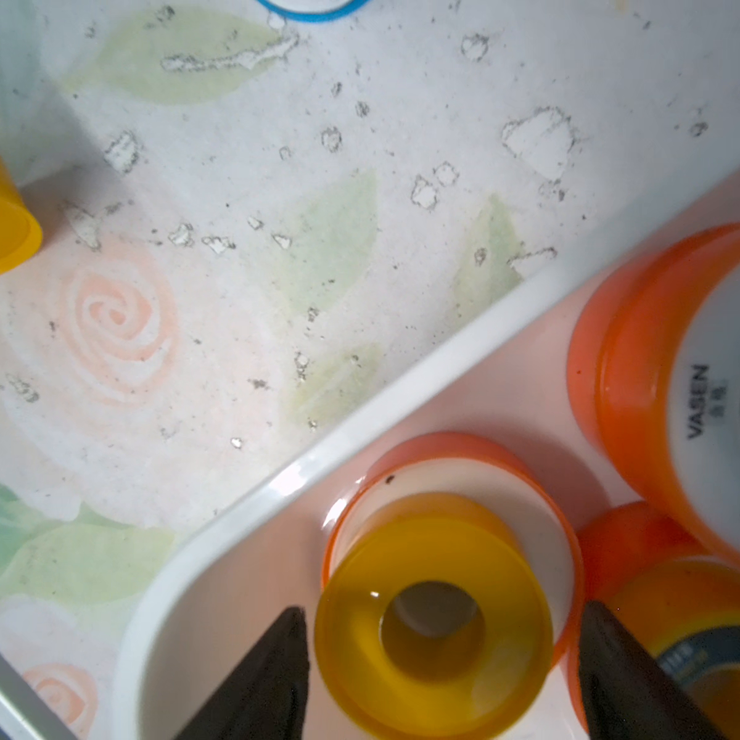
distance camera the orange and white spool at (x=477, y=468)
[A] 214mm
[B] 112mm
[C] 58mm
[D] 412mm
[B] 112mm
